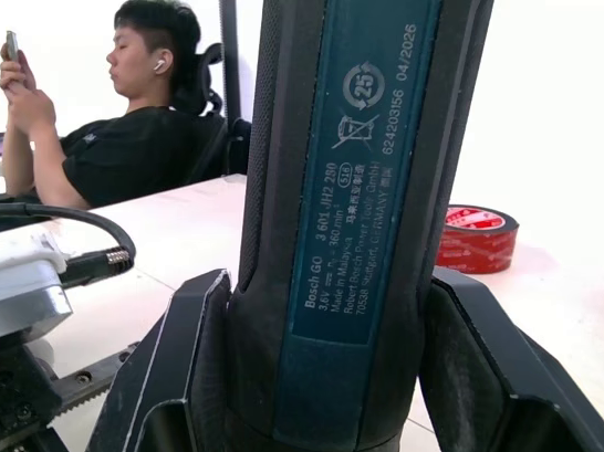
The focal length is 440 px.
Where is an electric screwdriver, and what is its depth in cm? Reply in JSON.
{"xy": [364, 91], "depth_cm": 6.3}
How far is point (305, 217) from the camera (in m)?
0.07
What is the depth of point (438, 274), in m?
0.08
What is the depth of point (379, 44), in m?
0.06
